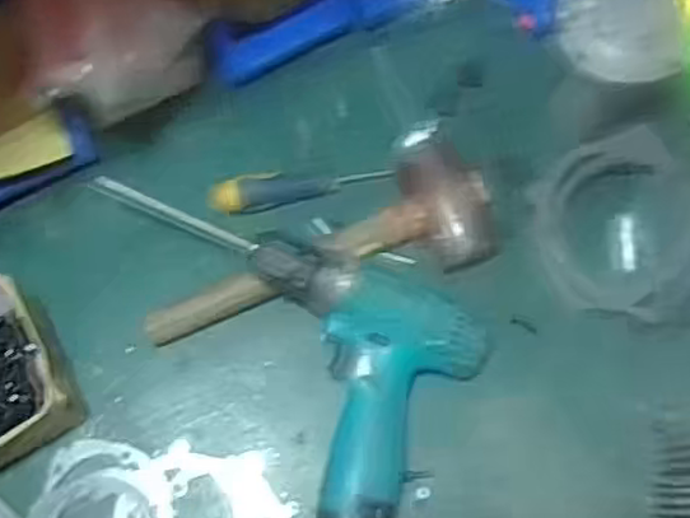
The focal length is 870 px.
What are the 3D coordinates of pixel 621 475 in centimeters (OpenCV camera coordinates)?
(20.1, 16.1, 67.4)

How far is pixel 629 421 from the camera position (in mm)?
684

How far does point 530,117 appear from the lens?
2.466ft

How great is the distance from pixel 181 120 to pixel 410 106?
0.194 meters

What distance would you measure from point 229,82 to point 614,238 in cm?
31.5

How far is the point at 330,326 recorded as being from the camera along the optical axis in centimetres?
64.3

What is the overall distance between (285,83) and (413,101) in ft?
0.361

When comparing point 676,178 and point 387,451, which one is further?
point 676,178

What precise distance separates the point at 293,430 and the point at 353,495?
7.8 cm

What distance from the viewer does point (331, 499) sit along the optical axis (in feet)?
2.078

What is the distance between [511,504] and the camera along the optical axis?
2.193ft

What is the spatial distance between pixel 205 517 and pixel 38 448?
0.457 feet

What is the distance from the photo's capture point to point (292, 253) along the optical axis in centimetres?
62.7

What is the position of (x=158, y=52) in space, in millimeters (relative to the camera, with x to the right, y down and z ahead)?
(-132, -144, 601)

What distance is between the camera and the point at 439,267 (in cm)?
69.7

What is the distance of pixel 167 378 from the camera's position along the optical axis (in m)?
0.675

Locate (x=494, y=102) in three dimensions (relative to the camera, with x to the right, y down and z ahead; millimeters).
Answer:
(120, -130, 752)

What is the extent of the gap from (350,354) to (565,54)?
0.855 ft

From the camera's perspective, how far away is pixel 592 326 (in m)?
0.696
